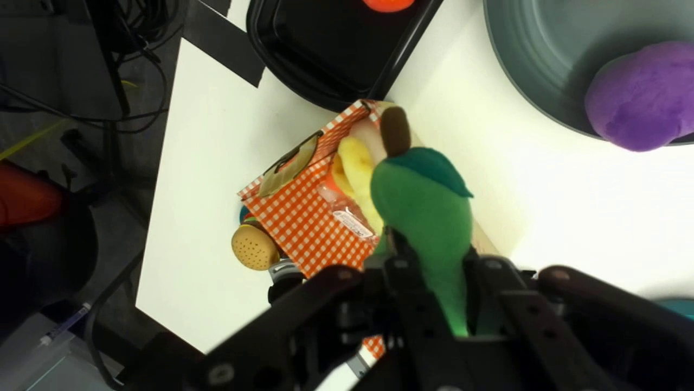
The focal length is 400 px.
Prompt: Tell me the distance from the camera to pixel (x=340, y=355). Answer in millimeters.
Response: 119 mm

Prompt: Depth order question: does the green pear plush toy at (x=423, y=207) come after pixel (x=155, y=276) going away from the camera?
Response: nope

Prompt: Tell me which of the box at (x=303, y=227) and pixel (x=445, y=160) is more distant from the lens.
Response: the box at (x=303, y=227)

